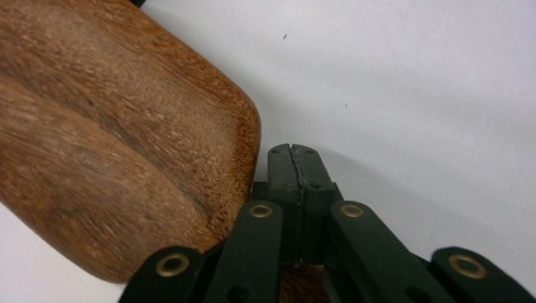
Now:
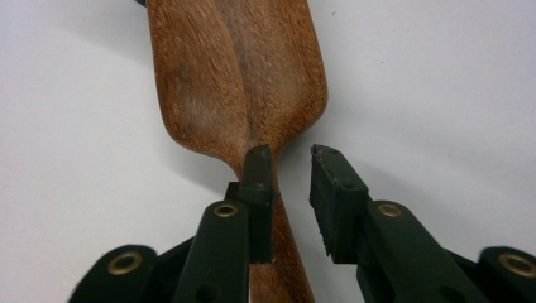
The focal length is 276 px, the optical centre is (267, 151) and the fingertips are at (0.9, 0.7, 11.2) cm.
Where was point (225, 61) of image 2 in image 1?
[105, 151]
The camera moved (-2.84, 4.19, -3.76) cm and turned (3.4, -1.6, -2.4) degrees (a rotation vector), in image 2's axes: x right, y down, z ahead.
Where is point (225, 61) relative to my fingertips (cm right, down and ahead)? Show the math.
In image 1: (105, 151)
Lens distortion: small
Corrected for the turn = (105, 151) rotated by (-3.4, 1.6, 2.4) degrees = (115, 161)
Shift in x = 115 - 225 = -110 px
Pixels from centre = 115 - 267 = -152 px
Depth = (focal length · move right - pixels from centre · move ahead) / shift = (276 · (-2.84) - (-152) · (-3.76)) / (-110) = (-783.84 - 571.52) / (-110) = -1355.36 / (-110) = 12.3 cm
Right of the camera = (x - centre x) · depth / focal length = (225 - 267) · 12.3 / 276 = -1.9 cm
Down from the camera = (y - centre y) · depth / focal length = (61 - 151) · 12.3 / 276 = -4.0 cm
From the fingertips = (right, down, depth) - fingertips = (-1.9, -4.0, 12.3) - (0.9, 0.7, 11.2) = (-2.8, -4.7, 1.1) cm
Between the fingers? no
